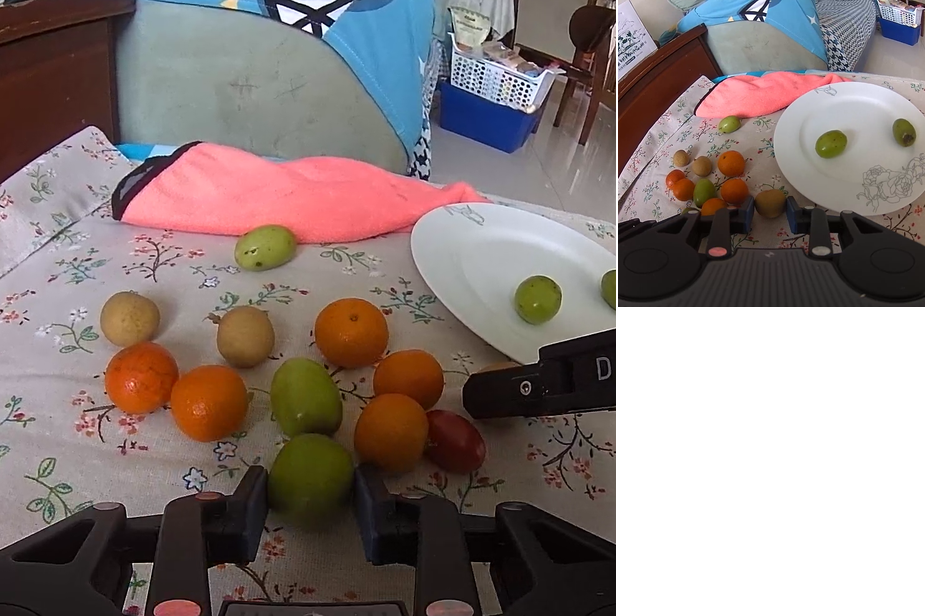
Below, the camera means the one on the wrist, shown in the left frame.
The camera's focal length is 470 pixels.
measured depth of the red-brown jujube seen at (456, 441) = 17.5 cm
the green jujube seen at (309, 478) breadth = 2.6 cm
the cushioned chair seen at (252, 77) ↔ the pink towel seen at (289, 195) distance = 19.1 cm
